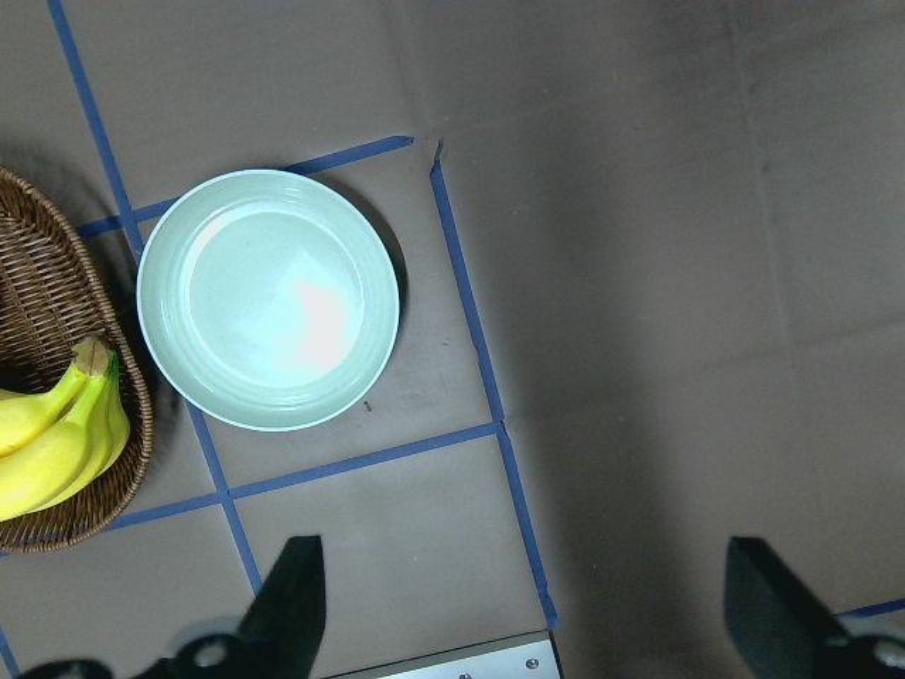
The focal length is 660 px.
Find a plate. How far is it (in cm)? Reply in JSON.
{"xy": [269, 289], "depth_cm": 50.9}
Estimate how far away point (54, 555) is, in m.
0.550
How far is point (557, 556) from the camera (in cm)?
55.2
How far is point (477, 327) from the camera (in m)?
0.518
